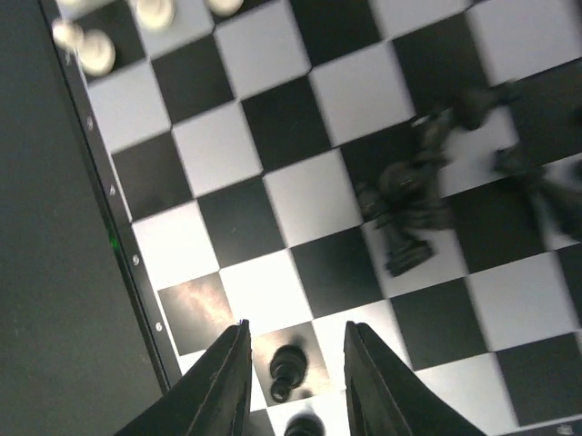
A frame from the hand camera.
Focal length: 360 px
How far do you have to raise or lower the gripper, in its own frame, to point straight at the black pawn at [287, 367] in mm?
down: 50 mm
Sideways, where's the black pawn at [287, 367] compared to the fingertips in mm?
left: 3 mm
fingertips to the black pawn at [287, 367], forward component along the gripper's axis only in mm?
36 mm
